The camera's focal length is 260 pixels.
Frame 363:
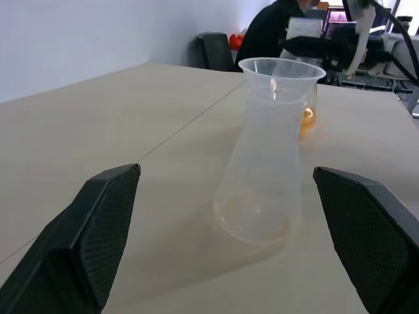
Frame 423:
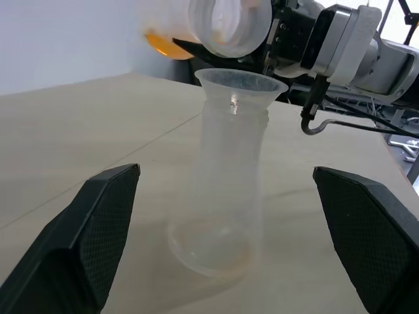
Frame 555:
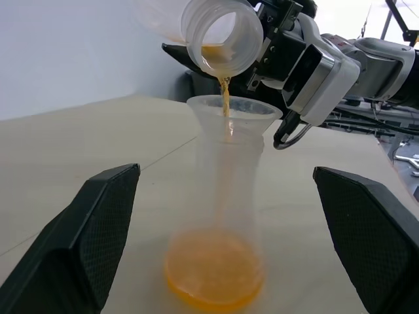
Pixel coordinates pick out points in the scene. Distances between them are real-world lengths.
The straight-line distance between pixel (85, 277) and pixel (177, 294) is 163 mm.
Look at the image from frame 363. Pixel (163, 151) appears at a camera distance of 369 mm.
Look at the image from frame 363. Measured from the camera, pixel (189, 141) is 397 mm away.
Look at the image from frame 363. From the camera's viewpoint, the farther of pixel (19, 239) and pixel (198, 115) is pixel (198, 115).
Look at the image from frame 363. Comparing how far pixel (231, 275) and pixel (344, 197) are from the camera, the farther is pixel (231, 275).
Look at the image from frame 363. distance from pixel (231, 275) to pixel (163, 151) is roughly 215 mm
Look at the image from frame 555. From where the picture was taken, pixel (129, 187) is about 89 mm away.
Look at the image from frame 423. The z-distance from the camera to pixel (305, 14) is 198 mm.
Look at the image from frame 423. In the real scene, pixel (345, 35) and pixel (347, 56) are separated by 15 mm, point to point.
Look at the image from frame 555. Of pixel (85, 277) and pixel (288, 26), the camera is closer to pixel (85, 277).
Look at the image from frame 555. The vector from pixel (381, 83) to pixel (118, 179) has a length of 280 mm.
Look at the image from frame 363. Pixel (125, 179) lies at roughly 84 mm from the camera.
